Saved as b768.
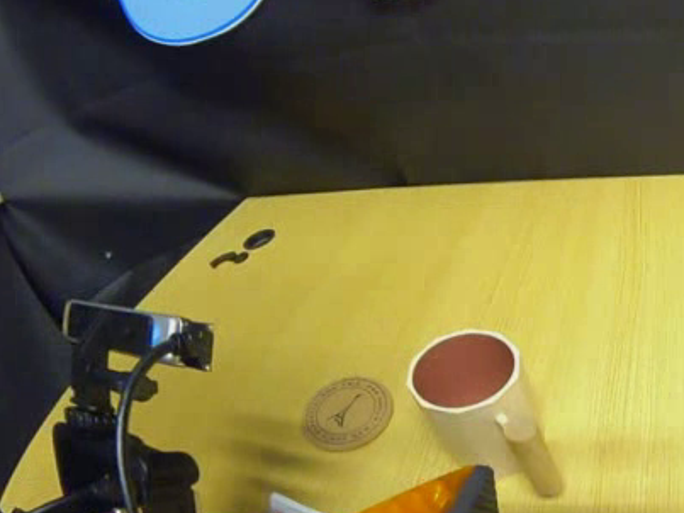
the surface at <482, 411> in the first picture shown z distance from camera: 30.3 centimeters
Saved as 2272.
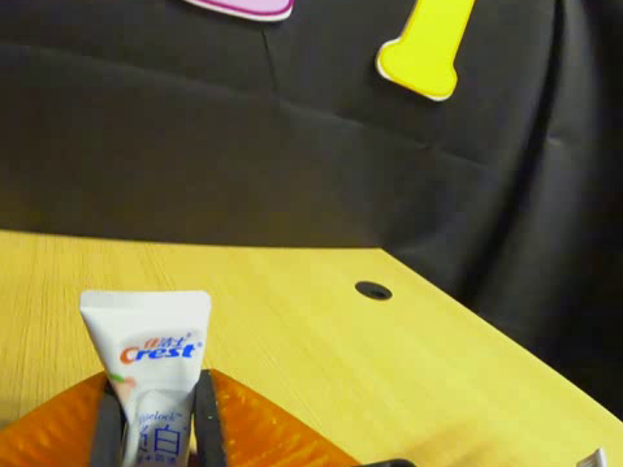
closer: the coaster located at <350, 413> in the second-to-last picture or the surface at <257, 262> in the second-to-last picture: the coaster located at <350, 413> in the second-to-last picture
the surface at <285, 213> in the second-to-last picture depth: 90.4 centimeters
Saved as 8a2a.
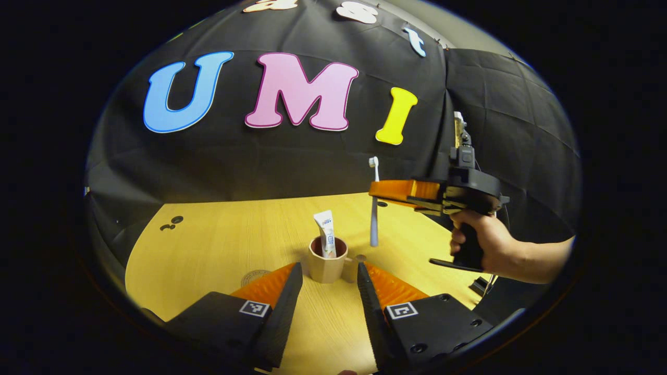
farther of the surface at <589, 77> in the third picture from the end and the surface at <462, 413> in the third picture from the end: the surface at <589, 77> in the third picture from the end
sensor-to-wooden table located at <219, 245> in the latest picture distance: 35.9 centimeters
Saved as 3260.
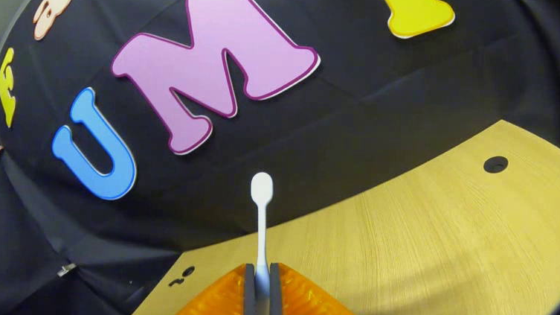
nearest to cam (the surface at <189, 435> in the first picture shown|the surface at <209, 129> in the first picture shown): the surface at <189, 435> in the first picture shown
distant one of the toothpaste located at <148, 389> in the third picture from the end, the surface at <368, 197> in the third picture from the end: the surface at <368, 197> in the third picture from the end
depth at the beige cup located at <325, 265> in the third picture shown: 29.2 centimeters
